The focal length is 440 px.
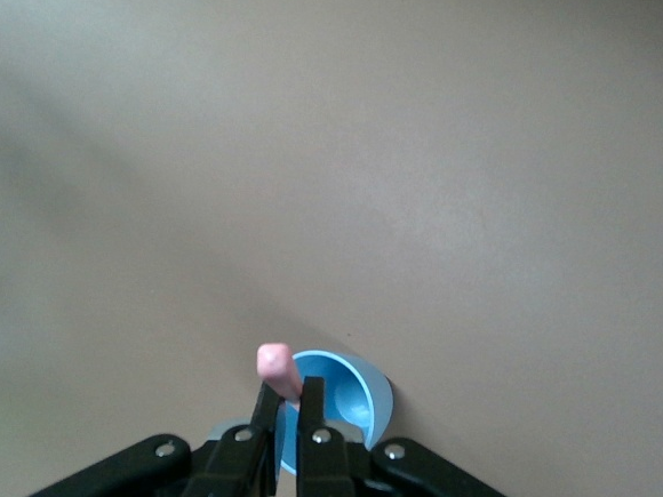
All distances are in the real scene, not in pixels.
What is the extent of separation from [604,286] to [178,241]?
1.278 ft

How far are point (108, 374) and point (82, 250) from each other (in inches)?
5.87

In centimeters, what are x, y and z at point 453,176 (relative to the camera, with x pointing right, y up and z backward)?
(10.4, 6.2, -37.9)

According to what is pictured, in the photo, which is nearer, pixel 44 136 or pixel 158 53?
pixel 158 53

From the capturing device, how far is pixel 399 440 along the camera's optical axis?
0.113 meters

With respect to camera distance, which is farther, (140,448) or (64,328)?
(64,328)

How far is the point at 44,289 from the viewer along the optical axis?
52.1 cm

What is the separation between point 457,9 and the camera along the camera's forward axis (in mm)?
407

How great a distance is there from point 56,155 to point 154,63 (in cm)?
17.7

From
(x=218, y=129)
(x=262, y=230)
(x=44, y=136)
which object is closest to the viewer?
(x=262, y=230)

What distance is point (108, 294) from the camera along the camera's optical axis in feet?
1.594

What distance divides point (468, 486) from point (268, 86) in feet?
1.448

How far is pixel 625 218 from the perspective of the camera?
328 mm

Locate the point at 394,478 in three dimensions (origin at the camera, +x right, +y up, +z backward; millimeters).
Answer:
(15, -53, -102)

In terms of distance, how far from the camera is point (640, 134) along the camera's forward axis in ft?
1.097

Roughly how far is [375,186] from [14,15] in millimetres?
652

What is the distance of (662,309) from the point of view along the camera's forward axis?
0.310 m

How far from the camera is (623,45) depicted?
0.351m

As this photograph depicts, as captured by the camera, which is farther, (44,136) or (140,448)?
(44,136)

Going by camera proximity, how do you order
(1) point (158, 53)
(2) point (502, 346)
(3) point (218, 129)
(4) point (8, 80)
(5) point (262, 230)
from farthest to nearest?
1. (4) point (8, 80)
2. (1) point (158, 53)
3. (3) point (218, 129)
4. (5) point (262, 230)
5. (2) point (502, 346)

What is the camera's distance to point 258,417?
0.426 ft

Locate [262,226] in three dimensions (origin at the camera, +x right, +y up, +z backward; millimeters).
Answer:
(-68, 21, -435)

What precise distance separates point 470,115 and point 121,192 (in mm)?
388
